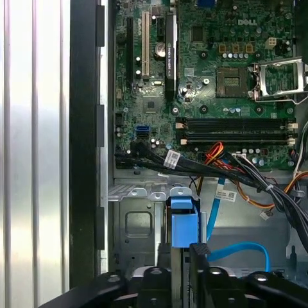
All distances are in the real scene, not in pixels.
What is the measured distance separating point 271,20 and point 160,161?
25.6 cm

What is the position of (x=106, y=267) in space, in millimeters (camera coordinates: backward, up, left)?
(-191, -85, 36)

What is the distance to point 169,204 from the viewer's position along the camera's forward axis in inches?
8.12

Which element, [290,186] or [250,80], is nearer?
[290,186]

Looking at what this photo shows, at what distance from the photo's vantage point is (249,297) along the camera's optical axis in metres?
0.105

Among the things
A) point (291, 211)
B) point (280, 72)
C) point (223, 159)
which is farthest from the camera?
point (280, 72)

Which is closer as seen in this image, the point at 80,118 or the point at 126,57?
the point at 80,118

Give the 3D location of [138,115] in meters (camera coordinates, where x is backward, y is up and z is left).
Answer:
(-0.344, 0.052, 0.020)

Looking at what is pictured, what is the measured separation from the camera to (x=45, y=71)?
0.367 meters

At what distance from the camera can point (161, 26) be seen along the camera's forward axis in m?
0.339

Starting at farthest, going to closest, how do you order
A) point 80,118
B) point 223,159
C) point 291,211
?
point 223,159
point 291,211
point 80,118

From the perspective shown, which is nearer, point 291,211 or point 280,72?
point 291,211

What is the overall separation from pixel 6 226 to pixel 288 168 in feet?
1.316

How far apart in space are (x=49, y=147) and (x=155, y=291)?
0.313 m

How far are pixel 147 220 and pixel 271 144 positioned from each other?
0.197 m

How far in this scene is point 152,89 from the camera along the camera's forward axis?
0.345 m

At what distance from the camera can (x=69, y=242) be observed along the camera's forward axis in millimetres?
185

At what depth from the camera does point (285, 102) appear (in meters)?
0.339

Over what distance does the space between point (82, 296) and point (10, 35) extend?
394 millimetres

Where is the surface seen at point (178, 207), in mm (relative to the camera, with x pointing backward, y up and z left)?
(-197, -42, -19)

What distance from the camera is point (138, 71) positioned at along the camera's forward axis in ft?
1.104

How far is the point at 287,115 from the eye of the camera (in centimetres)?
33.8

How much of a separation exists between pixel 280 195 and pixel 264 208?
0.083m
